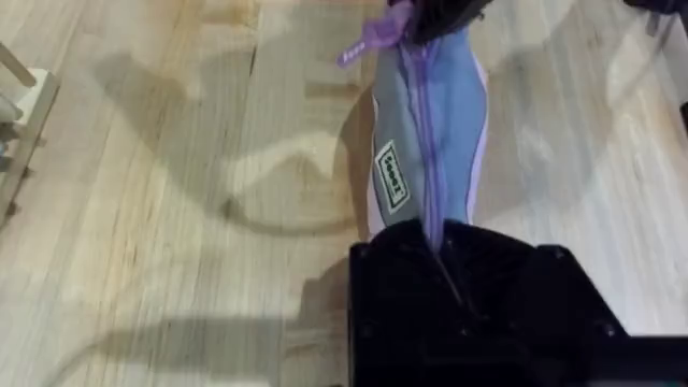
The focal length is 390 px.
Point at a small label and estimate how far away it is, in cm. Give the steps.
Location: (395, 186)
Opposite edges: (383, 146), (400, 207)
Apparent size = √((400 - 383)² + (207 - 146)²) = 63 px
Physical size ≈ 3.5 cm
Distance from the camera = focal length × physical size / apparent size = 390 × 3.5 / 63 = 21.7 cm
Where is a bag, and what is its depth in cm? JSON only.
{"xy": [428, 87], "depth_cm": 19.9}
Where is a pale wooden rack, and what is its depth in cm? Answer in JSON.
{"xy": [23, 112], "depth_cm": 26.0}
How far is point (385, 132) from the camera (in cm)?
21.5
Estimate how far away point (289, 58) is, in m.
0.328
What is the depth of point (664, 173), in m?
0.351
